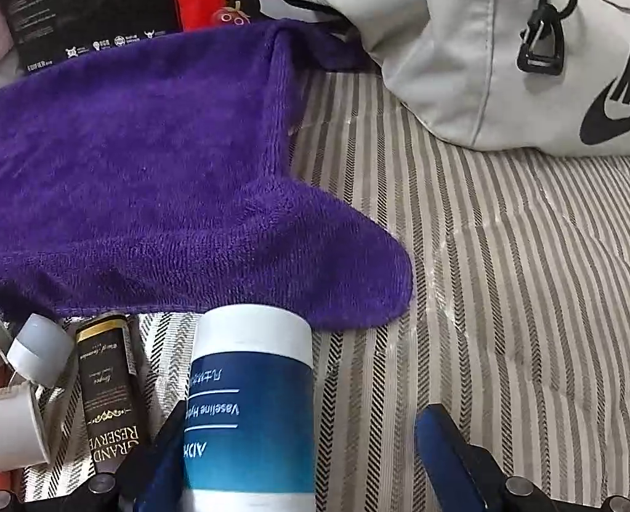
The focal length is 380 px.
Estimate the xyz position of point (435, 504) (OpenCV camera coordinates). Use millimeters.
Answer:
(39, 76, 95)

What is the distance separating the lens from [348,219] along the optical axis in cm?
12.5

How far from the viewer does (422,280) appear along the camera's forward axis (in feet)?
0.48

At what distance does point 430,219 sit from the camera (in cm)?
16.9

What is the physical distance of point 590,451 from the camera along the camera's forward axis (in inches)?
4.01

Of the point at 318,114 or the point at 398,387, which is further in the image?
the point at 318,114

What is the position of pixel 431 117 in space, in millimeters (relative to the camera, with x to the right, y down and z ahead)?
(66, -81, 202)

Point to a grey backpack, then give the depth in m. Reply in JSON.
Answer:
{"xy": [520, 15], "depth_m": 0.133}

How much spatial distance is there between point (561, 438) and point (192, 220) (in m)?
0.17

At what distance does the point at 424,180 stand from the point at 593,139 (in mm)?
122

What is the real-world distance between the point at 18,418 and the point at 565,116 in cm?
27.7

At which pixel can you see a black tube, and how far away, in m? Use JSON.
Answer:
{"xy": [113, 391], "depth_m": 0.107}

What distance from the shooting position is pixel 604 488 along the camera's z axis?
0.09m

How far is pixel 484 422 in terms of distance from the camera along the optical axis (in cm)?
11.2

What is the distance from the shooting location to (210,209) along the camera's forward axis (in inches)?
6.49

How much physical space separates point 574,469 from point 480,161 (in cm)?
16.6

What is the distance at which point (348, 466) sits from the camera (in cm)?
10.4

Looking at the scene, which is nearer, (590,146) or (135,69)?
(590,146)

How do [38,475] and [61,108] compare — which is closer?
[38,475]
